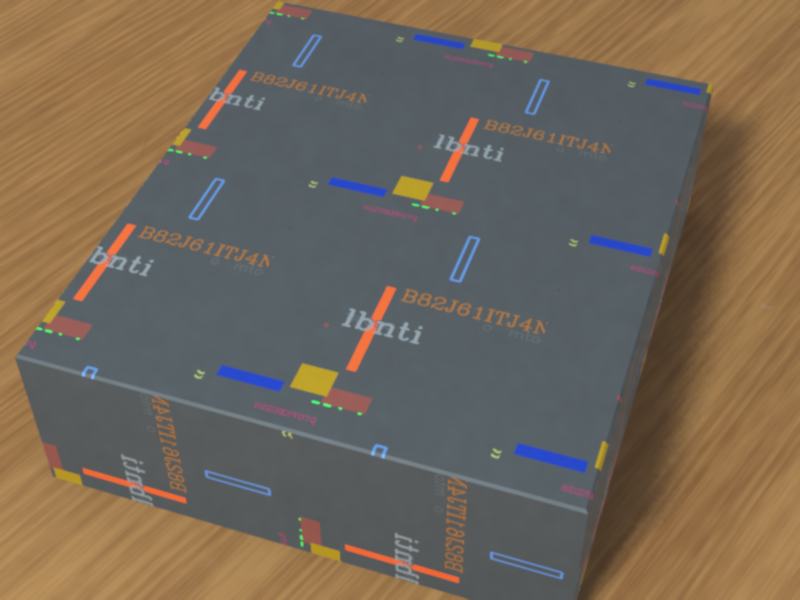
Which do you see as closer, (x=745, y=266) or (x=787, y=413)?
(x=787, y=413)

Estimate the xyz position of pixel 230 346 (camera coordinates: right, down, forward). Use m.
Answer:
(-0.050, 0.014, 0.381)

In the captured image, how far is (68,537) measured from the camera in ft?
1.330

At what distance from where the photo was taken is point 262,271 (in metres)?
0.403

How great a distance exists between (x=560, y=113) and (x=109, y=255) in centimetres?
16.4

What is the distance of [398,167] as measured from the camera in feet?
1.438

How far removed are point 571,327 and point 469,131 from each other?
0.318ft

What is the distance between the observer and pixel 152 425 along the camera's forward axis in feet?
1.248

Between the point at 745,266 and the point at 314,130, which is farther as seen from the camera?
the point at 745,266

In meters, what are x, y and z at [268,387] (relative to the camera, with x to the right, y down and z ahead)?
(-0.037, 0.025, 0.370)

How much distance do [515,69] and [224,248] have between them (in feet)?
0.447

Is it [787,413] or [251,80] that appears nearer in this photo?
[787,413]

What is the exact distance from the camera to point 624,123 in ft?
1.491

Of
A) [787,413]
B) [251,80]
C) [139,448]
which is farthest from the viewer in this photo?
[251,80]

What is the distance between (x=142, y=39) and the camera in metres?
0.594

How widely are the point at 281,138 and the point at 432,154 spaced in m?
0.053

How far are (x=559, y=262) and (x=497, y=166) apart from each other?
5.0cm

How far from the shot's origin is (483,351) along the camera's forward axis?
1.246 ft

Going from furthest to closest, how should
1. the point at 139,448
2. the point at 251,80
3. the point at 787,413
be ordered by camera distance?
the point at 251,80, the point at 787,413, the point at 139,448

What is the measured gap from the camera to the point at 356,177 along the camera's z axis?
43.5 cm

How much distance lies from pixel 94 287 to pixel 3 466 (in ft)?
0.239

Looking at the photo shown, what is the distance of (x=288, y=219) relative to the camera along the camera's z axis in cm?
42.0

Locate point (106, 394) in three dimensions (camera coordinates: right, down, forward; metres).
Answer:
(-0.085, 0.027, 0.377)
